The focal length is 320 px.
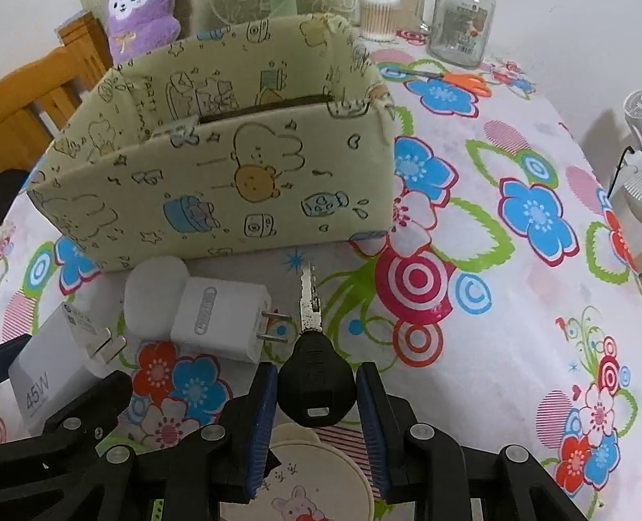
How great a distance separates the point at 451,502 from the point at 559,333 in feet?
0.59

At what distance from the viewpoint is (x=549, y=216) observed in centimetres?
21.2

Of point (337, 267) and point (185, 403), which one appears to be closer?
point (185, 403)

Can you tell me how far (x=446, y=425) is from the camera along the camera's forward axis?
0.473 ft

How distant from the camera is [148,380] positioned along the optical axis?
0.16m

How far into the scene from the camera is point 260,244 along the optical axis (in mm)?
188

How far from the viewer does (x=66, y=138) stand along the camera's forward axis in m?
0.14

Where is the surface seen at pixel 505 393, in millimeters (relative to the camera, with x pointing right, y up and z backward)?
(108, -75, -150)

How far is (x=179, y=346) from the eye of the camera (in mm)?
172

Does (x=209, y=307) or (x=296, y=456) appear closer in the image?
(x=296, y=456)

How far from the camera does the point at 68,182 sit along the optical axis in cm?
11.8

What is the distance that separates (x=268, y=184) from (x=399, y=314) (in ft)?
0.33

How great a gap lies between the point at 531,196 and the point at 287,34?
0.773 ft

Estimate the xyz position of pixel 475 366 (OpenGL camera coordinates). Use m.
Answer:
(0.090, -0.059, -0.159)

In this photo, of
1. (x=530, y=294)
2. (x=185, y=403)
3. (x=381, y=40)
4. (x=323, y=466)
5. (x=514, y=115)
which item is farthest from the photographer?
(x=381, y=40)

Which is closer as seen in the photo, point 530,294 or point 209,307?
point 209,307

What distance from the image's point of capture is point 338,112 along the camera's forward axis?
11.6 cm

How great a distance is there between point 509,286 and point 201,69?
282 mm

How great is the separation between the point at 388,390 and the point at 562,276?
15.8 cm

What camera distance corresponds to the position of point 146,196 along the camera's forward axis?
0.14 m

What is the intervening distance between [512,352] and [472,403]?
4.2 cm

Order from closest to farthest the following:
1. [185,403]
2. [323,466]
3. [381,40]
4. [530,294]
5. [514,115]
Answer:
1. [323,466]
2. [185,403]
3. [530,294]
4. [514,115]
5. [381,40]

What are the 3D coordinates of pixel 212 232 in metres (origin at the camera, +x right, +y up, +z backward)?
(-0.061, 0.017, -0.173)
